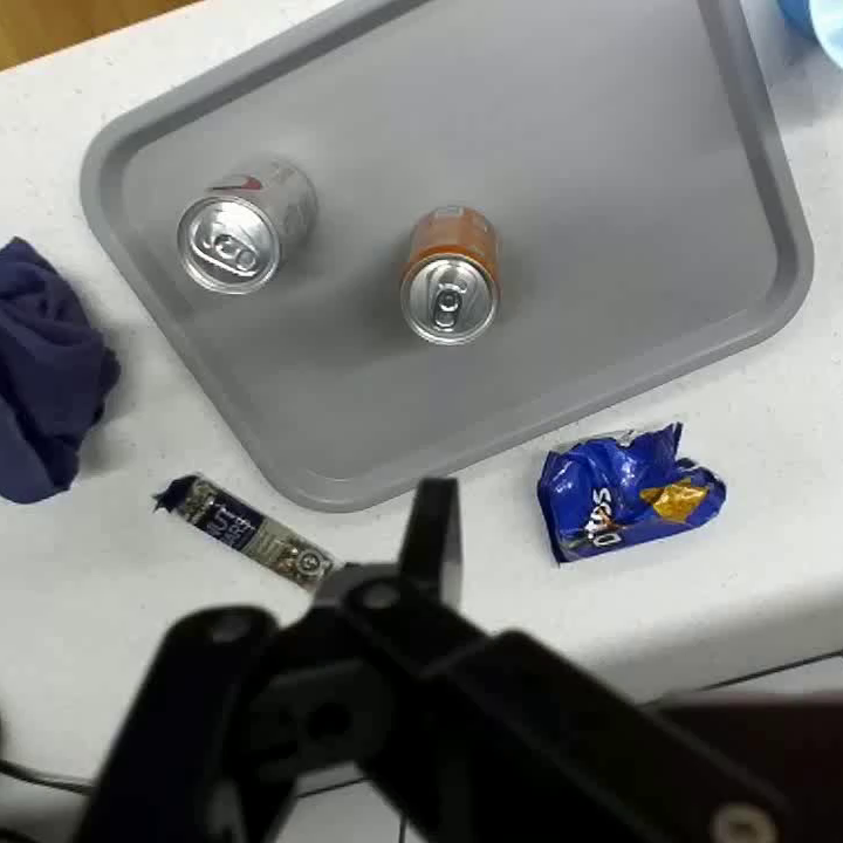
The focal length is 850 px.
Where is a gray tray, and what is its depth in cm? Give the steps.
Pixel: (561, 112)
Edges: (167, 334), (761, 83)
Span in pixels = sqrt((761 - 167)^2 + (334 - 83)^2) = 645 px
Real span ≈ 41.3 cm
Depth = focal length * real span / span in pixels = 850 * 41.3 / 645 = 54.4 cm
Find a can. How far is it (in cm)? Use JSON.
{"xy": [248, 224], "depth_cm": 45.0}
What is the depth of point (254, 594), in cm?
68.8
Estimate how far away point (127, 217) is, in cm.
54.6
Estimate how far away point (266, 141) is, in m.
0.53
